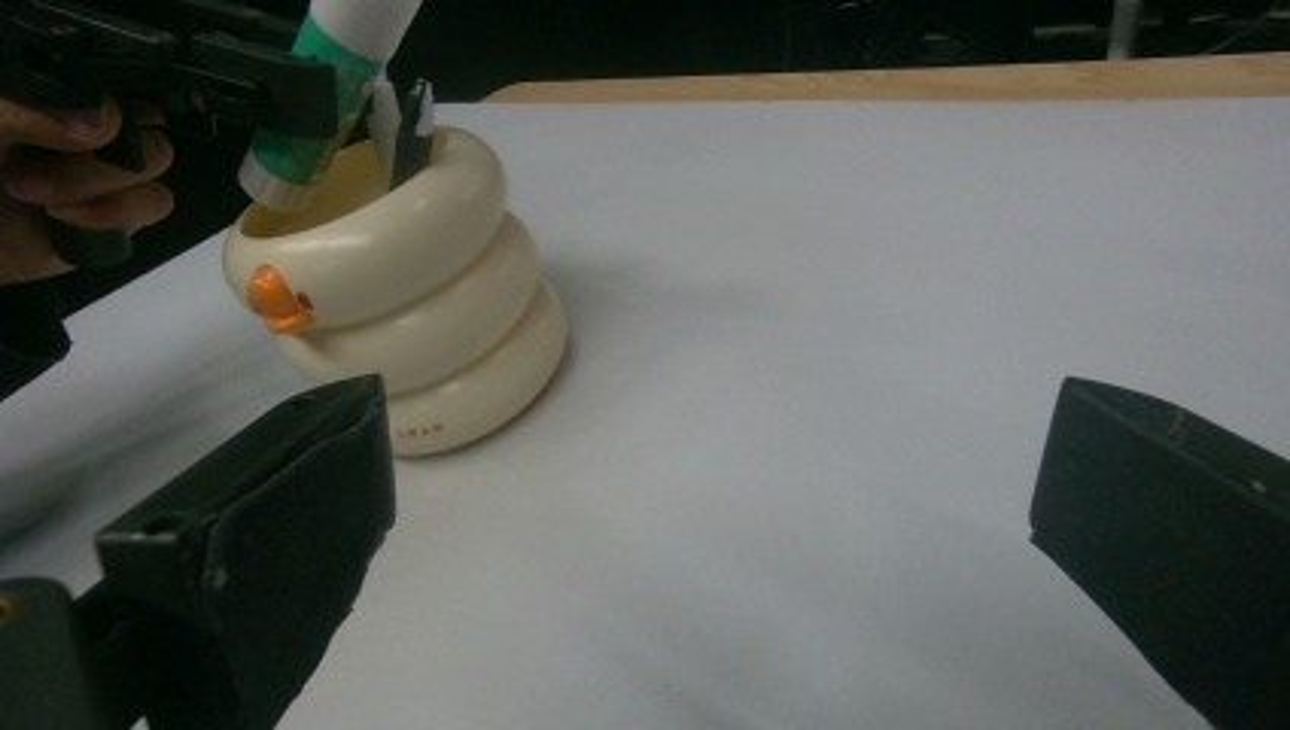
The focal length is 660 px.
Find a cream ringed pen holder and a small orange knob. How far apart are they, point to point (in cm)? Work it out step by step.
Cream ringed pen holder: pixel (397, 290), depth ≈ 20.8 cm
Small orange knob: pixel (284, 308), depth ≈ 20.0 cm
Gap across the image ≈ 3.2 cm
Depth gap = 20.8 - 20.0 = 0.8 cm
Straight-line distance = √(gap across the image² + depth gap²) = √(3.2² + 0.8²) = 3.3 cm
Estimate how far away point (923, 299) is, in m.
0.249
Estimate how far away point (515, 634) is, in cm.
19.0
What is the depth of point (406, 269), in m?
0.206
